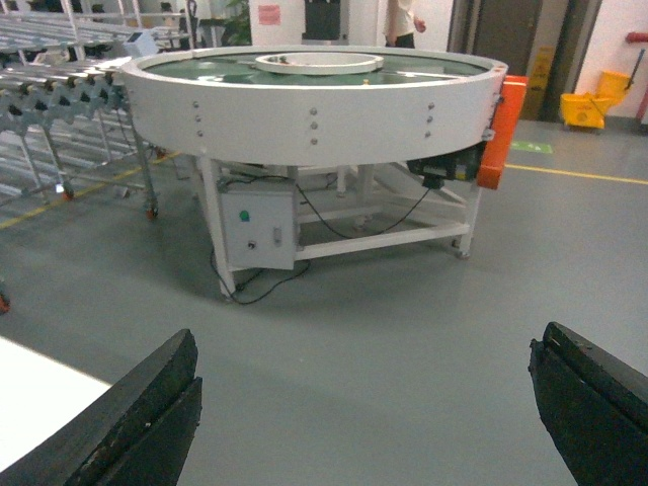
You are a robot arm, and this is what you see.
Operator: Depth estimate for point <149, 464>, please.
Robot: 0.08 meters
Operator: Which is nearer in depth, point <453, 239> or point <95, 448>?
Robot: point <95, 448>
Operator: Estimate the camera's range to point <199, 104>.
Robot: 1.27 meters
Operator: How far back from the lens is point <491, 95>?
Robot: 1.48 meters
